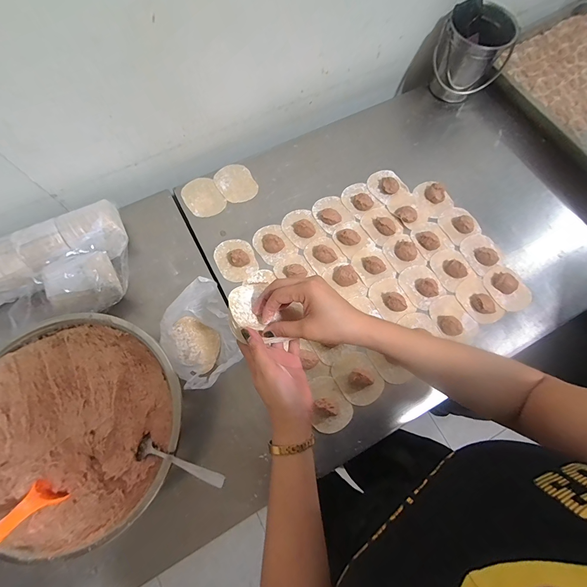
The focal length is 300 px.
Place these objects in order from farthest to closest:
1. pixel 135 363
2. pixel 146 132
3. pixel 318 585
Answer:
pixel 146 132 > pixel 135 363 > pixel 318 585

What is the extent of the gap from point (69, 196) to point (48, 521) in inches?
20.47

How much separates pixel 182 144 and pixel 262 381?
0.503 metres

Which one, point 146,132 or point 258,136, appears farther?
point 258,136

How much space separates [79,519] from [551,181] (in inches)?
41.04

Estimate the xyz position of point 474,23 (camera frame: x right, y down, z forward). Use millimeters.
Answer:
(390, -583, 654)

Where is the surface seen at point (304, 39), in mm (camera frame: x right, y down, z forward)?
(19, -467, 558)

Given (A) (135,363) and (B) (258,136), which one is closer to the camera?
(A) (135,363)

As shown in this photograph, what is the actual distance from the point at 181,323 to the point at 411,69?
0.787 metres

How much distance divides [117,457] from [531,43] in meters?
1.230

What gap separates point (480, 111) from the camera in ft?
2.366

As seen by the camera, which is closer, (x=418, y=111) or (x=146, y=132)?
(x=146, y=132)

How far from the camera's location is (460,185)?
638mm

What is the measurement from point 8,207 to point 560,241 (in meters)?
1.058

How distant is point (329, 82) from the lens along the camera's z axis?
2.117ft

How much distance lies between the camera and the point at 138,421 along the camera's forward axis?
400 millimetres

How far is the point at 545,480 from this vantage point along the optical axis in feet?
0.641

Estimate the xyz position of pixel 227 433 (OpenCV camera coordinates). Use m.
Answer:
(-0.110, 0.232, 0.502)

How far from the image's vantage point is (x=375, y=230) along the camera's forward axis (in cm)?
61.8

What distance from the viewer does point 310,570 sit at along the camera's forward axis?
28.3 centimetres

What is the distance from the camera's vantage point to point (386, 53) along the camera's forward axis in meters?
0.647

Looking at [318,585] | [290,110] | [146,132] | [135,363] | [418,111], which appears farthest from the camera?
[418,111]

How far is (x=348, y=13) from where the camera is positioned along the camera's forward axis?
0.548 m
